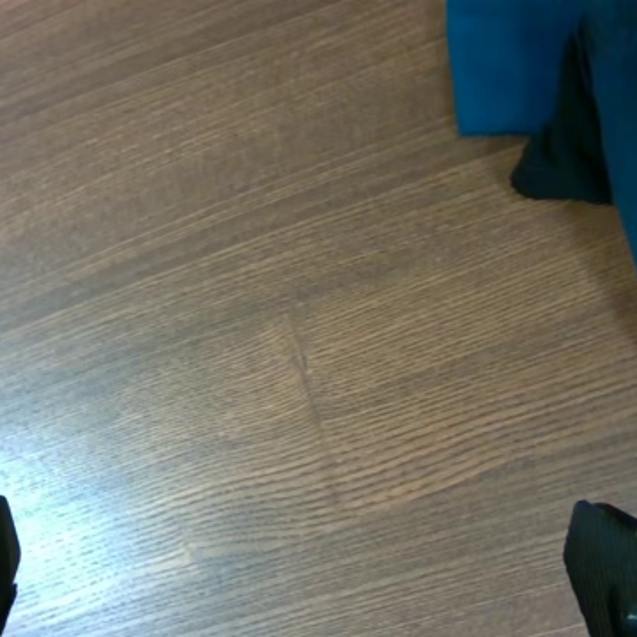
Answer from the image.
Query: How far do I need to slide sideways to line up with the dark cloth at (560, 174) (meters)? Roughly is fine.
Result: right: 0.11
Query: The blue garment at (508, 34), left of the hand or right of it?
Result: right
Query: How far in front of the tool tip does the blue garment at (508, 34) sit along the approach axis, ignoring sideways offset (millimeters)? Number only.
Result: 242
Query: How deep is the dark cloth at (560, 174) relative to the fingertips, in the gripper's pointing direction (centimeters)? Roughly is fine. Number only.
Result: 18
